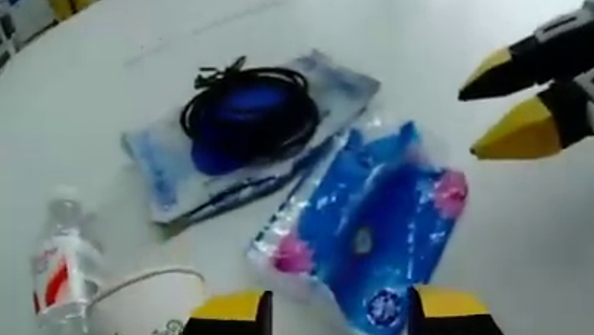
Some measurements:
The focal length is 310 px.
### Before I do anything, I need to know how wide the blue tissue pack at (361, 230) is. Measure in centimeters. Return JSON.
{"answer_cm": 10.9}

### Need the farther of the paper cup and the blue tissue pack at (361, 230) from the camera. Return JSON.
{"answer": "blue tissue pack"}

